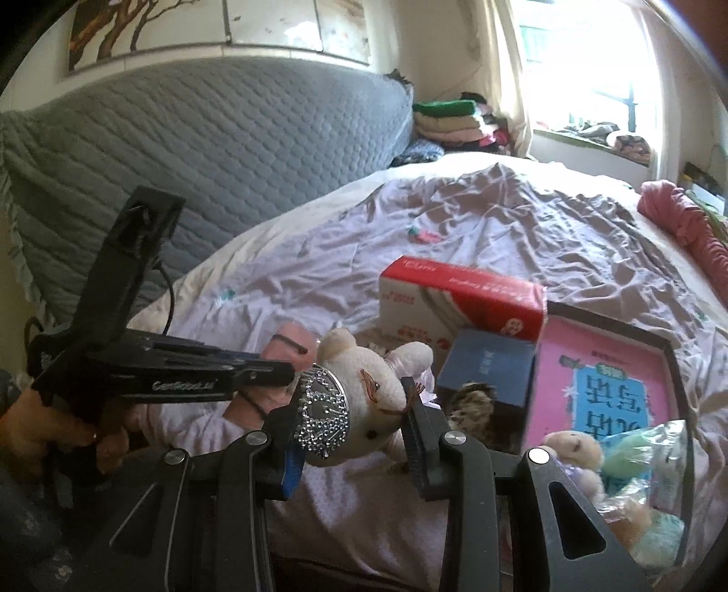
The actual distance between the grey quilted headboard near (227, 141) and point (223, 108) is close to 10 cm.
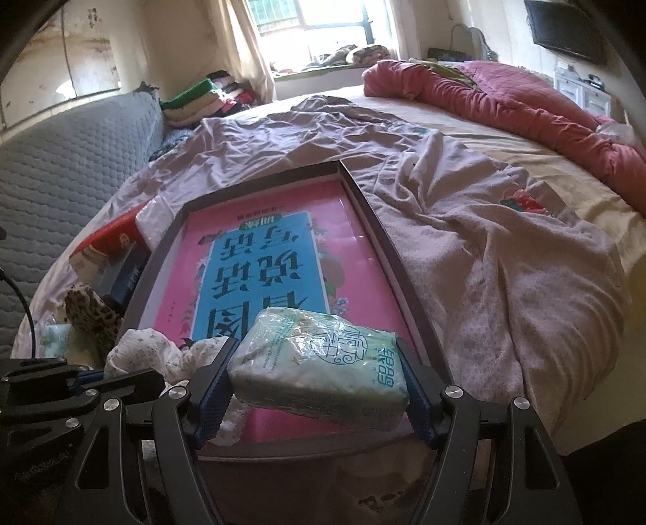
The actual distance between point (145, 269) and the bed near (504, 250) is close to 34 cm.
